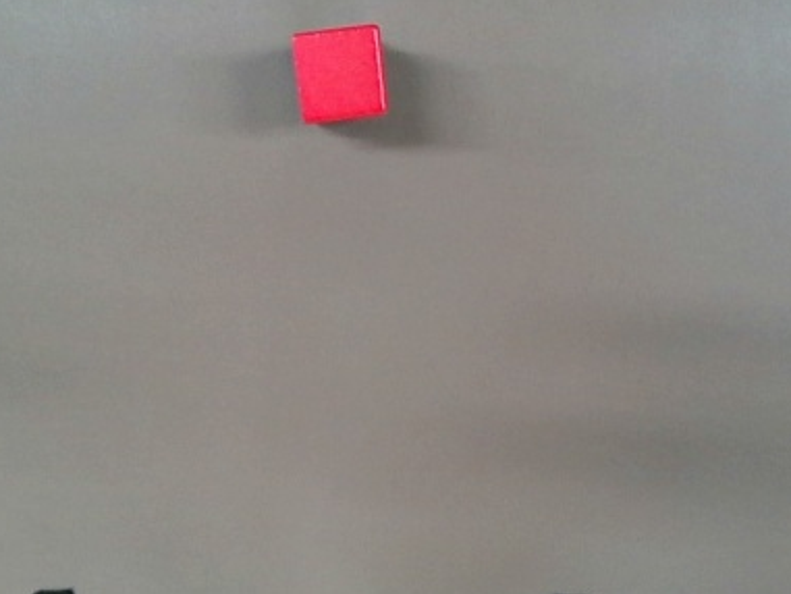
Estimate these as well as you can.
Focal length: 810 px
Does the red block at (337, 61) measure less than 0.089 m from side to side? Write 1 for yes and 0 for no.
1
